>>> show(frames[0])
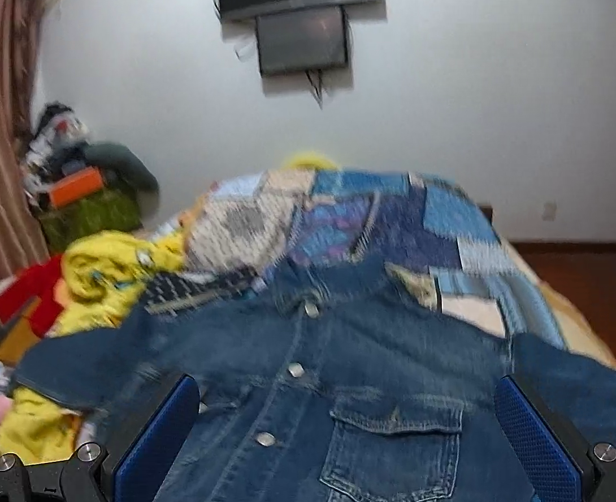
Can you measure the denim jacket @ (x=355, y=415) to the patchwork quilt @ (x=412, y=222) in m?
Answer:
about 0.515 meters
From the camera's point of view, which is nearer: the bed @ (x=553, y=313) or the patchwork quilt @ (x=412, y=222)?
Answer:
the bed
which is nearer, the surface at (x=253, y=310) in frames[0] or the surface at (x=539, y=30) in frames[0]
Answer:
the surface at (x=253, y=310) in frames[0]
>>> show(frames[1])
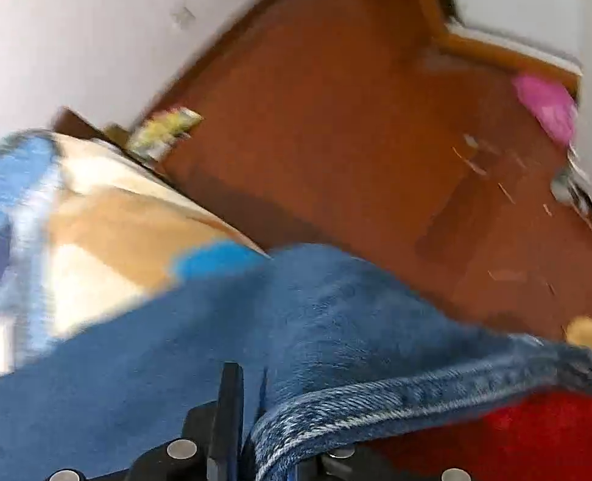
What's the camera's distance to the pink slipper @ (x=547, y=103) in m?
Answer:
about 0.701 meters
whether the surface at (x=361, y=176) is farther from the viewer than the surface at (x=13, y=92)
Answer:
no
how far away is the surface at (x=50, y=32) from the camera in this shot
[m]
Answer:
about 1.027 meters
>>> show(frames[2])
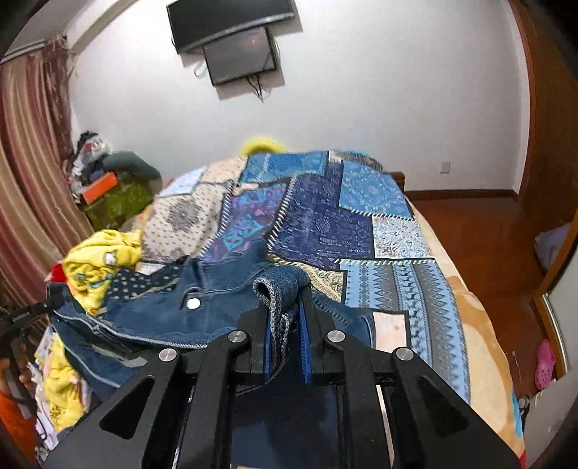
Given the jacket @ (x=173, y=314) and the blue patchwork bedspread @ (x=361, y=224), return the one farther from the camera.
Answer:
the blue patchwork bedspread
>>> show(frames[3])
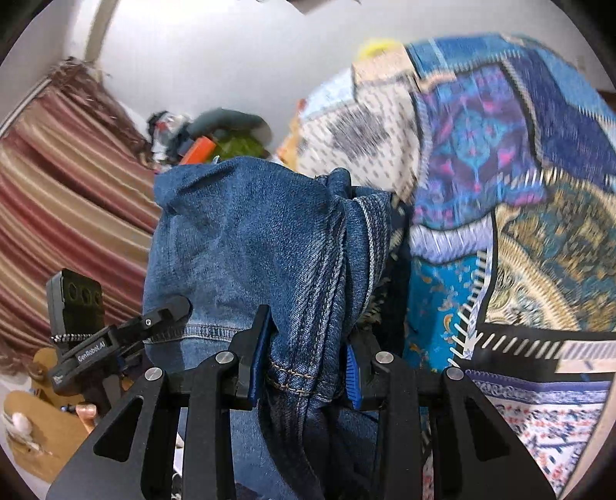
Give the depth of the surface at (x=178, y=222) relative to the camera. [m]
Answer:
about 0.175 meters
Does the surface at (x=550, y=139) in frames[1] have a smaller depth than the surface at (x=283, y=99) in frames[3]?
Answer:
yes
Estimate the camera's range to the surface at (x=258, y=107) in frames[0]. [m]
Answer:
about 1.556 meters
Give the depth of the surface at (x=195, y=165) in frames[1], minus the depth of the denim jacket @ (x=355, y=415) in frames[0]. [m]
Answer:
0.875 meters
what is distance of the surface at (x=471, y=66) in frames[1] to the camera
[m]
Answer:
about 0.885 meters
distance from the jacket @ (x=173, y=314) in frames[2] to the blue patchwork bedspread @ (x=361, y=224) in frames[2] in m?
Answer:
about 0.414 meters
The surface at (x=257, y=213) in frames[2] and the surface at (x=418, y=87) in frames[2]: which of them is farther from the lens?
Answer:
the surface at (x=418, y=87) in frames[2]
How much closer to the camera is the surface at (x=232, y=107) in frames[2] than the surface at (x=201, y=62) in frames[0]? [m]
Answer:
0.299 meters
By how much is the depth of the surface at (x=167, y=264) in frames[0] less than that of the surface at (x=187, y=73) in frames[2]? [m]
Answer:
0.307 meters
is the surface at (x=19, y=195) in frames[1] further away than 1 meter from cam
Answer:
no
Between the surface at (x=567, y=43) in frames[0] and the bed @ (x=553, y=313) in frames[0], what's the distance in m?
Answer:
about 1.593 meters
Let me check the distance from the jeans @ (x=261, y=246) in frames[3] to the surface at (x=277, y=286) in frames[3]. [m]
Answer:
about 0.023 meters
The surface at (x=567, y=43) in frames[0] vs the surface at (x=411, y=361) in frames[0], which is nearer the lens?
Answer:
the surface at (x=411, y=361) in frames[0]
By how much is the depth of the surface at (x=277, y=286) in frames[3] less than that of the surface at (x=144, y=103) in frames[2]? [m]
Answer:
1.036 meters
